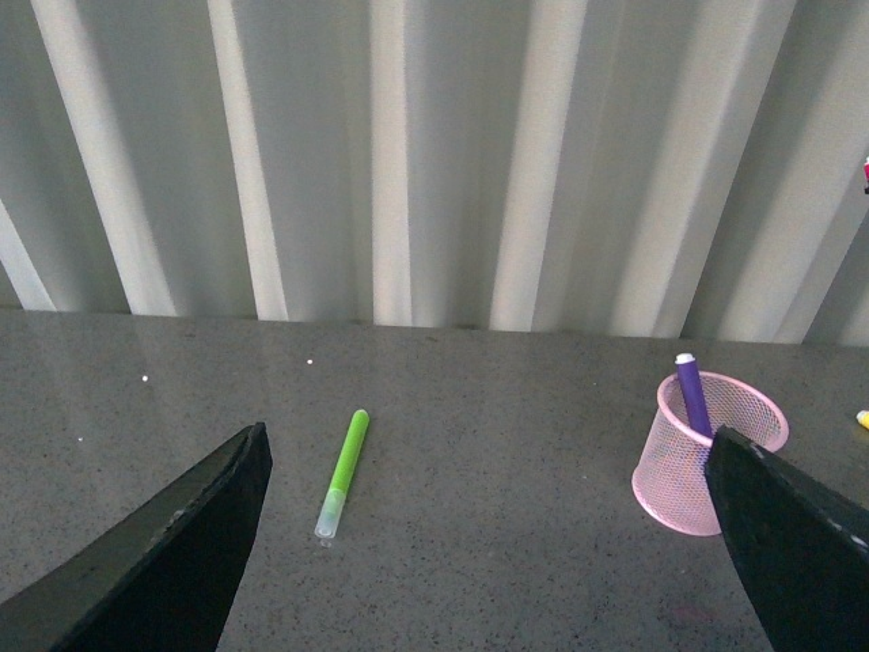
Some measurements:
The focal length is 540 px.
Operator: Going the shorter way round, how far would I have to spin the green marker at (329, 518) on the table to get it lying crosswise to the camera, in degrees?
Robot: 83°
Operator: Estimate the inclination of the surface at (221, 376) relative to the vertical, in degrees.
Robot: 90°
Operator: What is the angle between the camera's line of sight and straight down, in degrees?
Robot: 60°
